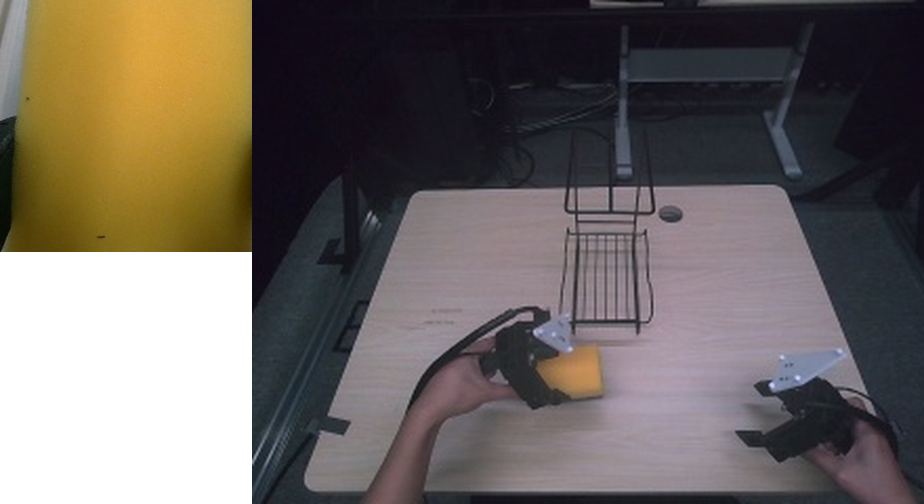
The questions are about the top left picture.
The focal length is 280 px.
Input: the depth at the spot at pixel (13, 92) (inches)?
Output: 5.8 in
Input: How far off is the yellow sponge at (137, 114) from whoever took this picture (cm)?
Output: 7.6 cm
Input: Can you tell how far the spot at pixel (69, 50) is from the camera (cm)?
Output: 7.5 cm
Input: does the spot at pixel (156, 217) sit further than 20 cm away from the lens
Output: no
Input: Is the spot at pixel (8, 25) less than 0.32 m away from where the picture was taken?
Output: yes
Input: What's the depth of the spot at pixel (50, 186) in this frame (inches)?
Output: 3.0 in
